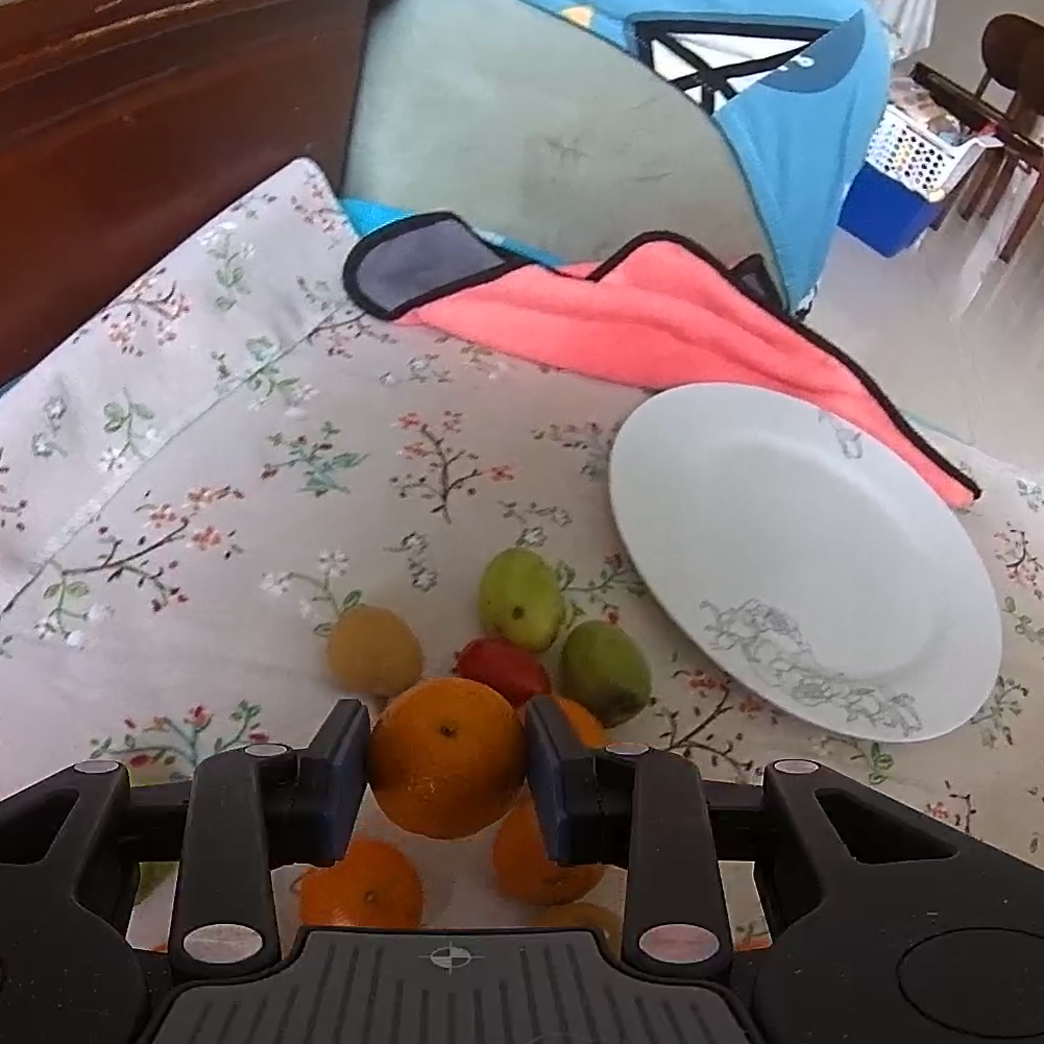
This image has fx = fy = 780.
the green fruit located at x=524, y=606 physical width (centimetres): 3.1
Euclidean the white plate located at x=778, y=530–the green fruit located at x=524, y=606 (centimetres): 14.9
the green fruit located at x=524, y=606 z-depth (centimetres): 25.2
